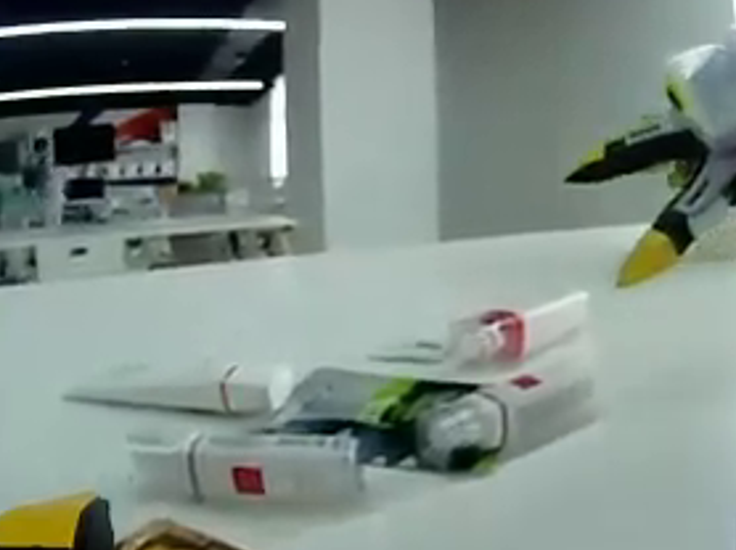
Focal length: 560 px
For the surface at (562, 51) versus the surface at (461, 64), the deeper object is the surface at (461, 64).
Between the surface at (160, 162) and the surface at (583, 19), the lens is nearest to the surface at (583, 19).
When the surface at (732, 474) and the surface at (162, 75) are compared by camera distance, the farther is the surface at (162, 75).
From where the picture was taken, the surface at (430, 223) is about 3.16 m away.
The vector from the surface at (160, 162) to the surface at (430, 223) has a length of 3.21 m.
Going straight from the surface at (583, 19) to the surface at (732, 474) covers 3.12 m.
